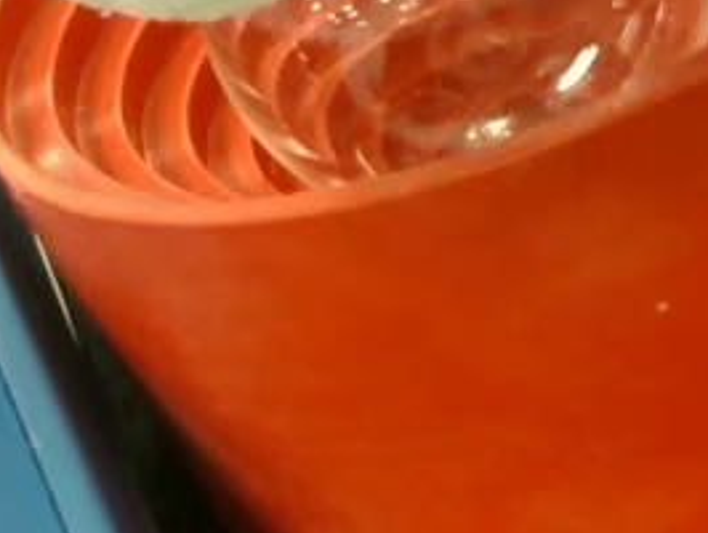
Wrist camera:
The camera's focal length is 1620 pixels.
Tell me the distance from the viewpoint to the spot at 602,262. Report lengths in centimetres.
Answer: Close to 11.9 cm.
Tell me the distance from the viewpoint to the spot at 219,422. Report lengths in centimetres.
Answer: Close to 14.0 cm.
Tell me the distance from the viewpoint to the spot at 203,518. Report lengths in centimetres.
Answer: Close to 16.4 cm.
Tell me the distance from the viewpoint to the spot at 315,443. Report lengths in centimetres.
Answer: Close to 13.4 cm.
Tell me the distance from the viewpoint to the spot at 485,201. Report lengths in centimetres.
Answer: Close to 11.4 cm.
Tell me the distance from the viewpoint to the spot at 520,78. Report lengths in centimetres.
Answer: Close to 15.0 cm.
